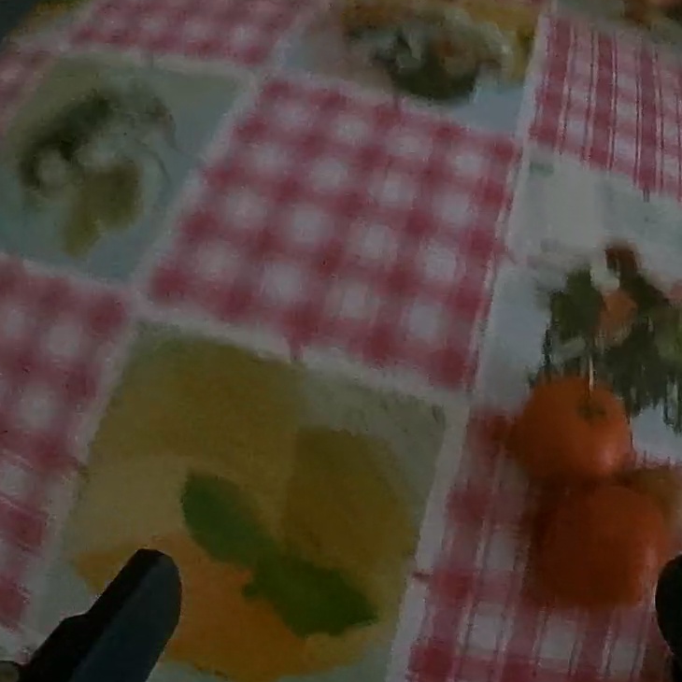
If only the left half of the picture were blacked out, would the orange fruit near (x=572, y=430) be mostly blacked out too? no
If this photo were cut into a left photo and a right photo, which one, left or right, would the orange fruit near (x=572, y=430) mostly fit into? right
